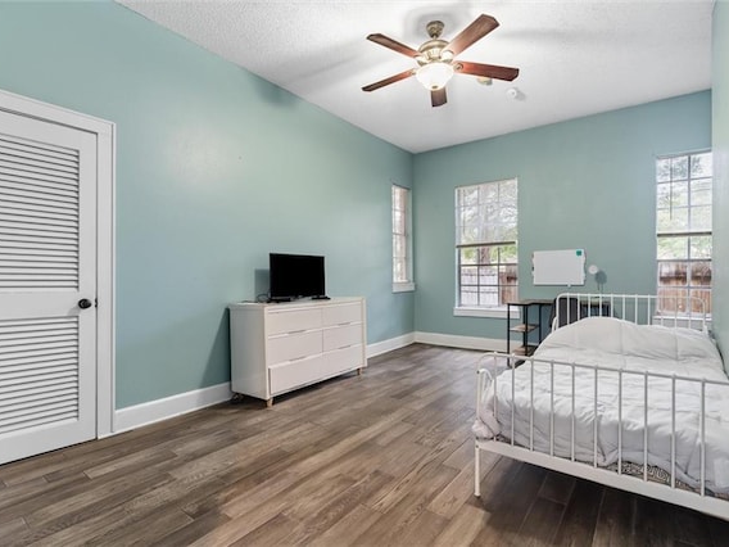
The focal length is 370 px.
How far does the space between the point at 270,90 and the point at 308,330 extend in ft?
7.84

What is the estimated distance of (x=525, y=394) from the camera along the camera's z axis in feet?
6.16

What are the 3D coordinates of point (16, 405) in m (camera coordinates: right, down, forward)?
(-2.06, 0.78, 2.24)

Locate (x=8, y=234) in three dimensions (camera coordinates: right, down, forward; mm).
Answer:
(-2089, -230, 2225)

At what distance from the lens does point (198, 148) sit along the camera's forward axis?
10.3 ft

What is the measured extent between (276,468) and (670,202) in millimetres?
4734

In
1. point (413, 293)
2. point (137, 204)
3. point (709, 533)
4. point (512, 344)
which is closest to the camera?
point (709, 533)

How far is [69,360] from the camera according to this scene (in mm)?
2445

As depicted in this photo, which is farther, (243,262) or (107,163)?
(243,262)

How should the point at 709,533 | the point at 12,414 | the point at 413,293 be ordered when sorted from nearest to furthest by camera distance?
the point at 709,533 → the point at 12,414 → the point at 413,293

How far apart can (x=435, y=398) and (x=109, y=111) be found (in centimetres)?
335

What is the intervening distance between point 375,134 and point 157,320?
3616 millimetres

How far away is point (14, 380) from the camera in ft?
7.36

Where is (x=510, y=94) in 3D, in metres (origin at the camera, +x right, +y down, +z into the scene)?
(1.52, -1.87, 3.86)

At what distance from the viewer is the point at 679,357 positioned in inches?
101

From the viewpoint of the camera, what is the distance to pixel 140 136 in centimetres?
279

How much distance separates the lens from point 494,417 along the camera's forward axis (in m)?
1.89

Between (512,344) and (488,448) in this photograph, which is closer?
(488,448)

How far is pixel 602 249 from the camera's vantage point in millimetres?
4364

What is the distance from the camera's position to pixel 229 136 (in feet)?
11.0

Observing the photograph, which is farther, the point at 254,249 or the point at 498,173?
the point at 498,173

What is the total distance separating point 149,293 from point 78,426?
3.13 ft

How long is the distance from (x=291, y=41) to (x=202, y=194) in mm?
1440
